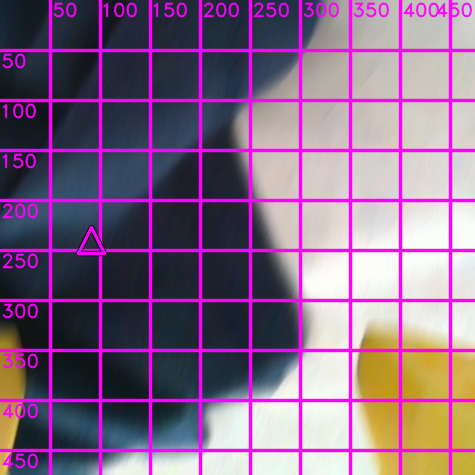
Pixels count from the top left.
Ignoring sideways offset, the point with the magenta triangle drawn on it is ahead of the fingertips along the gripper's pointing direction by 3 in.
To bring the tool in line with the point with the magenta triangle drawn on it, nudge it left.
